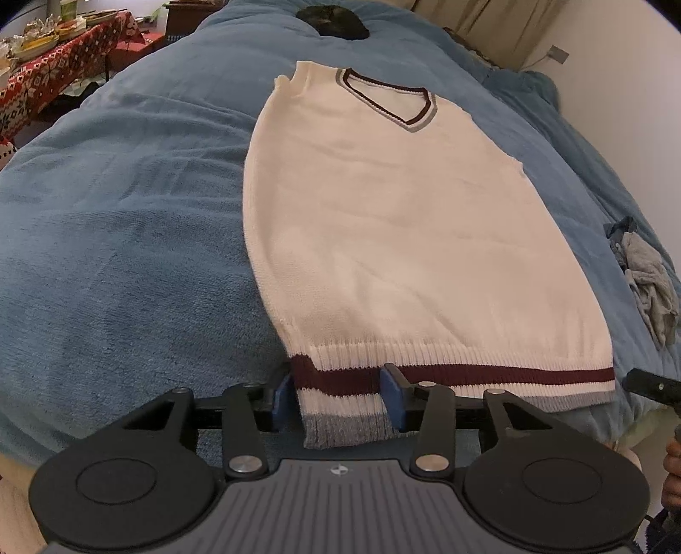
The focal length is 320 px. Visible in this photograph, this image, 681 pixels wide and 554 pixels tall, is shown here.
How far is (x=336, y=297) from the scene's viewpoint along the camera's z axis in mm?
171

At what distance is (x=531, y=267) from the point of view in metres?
0.293

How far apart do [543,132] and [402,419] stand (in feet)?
4.733

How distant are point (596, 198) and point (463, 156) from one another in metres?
0.822

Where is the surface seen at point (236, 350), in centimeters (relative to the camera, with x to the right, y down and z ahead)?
(-4.8, 2.5, 14.5)

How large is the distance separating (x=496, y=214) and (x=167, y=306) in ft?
1.154

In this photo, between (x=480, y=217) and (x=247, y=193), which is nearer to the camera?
(x=247, y=193)

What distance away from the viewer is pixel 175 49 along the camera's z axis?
0.393m

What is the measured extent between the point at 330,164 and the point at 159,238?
0.186 metres

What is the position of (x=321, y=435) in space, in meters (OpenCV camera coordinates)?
(-0.007, 0.060, 0.131)

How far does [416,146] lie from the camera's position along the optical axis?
39.0cm

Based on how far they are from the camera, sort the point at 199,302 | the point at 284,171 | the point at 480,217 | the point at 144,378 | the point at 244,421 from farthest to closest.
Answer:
the point at 480,217 > the point at 284,171 > the point at 199,302 > the point at 144,378 > the point at 244,421

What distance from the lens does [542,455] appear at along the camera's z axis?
55mm

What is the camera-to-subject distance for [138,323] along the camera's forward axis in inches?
5.09

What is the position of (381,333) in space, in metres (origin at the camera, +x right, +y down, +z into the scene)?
(0.023, 0.019, 0.171)

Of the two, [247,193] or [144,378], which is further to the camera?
[247,193]

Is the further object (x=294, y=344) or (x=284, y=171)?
(x=284, y=171)

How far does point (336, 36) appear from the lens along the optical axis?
87.1 centimetres

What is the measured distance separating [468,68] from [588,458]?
178.9 centimetres

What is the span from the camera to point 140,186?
0.590 ft

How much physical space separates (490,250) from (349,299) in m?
0.191

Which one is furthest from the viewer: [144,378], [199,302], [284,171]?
[284,171]

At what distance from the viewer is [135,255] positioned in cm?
14.6
